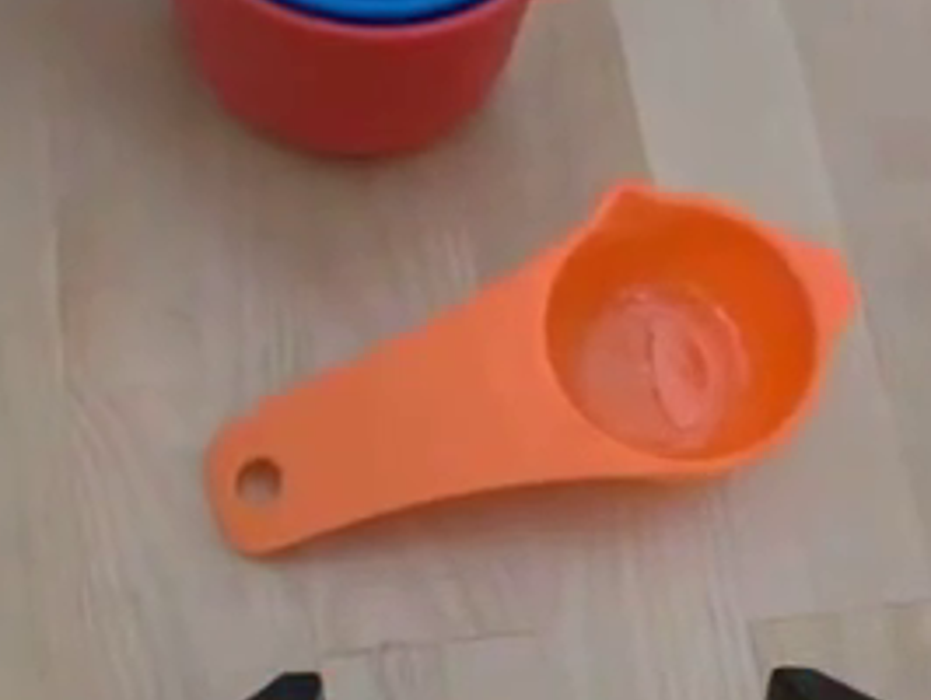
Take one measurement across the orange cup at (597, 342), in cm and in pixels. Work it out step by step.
Actual size ≈ 12.3 cm
Endpoints: (267, 400), (857, 298)
Size in the image = √((857 - 267)² + (400 - 298)²) = 599 px
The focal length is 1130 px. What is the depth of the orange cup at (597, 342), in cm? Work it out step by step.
Distance from the camera = focal length × actual size / size in the image = 1130 × 12.3 / 599 = 23.2 cm
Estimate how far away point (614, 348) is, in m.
0.251
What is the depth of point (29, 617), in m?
0.227
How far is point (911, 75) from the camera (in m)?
0.292
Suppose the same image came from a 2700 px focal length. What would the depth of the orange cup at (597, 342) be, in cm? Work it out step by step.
Distance from the camera = focal length × actual size / size in the image = 2700 × 12.3 / 599 = 55.4 cm
